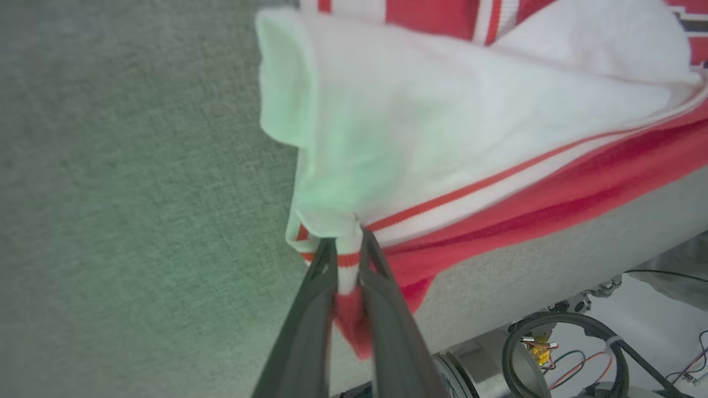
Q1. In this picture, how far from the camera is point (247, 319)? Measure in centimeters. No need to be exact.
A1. Roughly 12 cm

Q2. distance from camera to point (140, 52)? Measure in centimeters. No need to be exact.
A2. Roughly 8 cm

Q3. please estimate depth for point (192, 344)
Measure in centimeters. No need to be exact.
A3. Roughly 12 cm

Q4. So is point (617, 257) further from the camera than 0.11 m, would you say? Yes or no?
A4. Yes

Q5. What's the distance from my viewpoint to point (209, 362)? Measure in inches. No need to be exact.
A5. Roughly 5 in

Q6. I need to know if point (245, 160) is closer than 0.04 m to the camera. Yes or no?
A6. No

